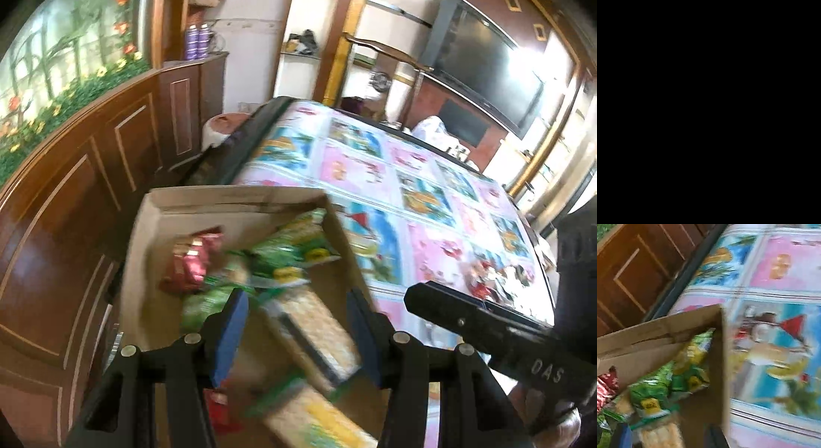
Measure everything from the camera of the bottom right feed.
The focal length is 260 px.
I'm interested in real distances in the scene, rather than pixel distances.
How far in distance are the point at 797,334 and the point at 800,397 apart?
0.225ft

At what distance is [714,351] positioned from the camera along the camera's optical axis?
0.759 ft

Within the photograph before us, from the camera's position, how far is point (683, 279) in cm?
40.0

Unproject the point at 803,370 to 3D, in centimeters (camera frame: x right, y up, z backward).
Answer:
(8.5, -2.8, -21.6)

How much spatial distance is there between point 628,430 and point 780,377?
0.507 ft

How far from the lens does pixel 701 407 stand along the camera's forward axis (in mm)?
216

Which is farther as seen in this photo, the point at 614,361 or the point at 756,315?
the point at 614,361

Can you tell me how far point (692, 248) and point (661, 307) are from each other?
1.167 metres

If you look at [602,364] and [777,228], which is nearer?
[602,364]

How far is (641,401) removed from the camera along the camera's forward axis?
0.719 ft

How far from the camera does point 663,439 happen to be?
0.642ft

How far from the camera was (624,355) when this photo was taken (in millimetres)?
319

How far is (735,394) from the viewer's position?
0.759 feet

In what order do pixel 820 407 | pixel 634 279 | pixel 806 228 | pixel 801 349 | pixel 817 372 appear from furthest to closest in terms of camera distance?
1. pixel 634 279
2. pixel 806 228
3. pixel 801 349
4. pixel 817 372
5. pixel 820 407

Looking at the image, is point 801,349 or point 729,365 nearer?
point 729,365

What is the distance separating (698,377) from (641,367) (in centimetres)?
10.4

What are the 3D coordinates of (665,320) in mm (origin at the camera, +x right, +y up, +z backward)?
(-47, 17, -275)

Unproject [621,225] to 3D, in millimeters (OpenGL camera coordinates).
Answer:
(-400, 547, -1100)

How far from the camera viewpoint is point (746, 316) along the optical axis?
28.8 centimetres

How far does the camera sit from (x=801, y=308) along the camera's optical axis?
262 mm

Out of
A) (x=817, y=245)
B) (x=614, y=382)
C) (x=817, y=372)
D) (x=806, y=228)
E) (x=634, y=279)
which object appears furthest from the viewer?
(x=634, y=279)

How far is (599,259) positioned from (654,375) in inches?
37.51

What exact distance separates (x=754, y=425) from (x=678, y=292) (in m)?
0.249
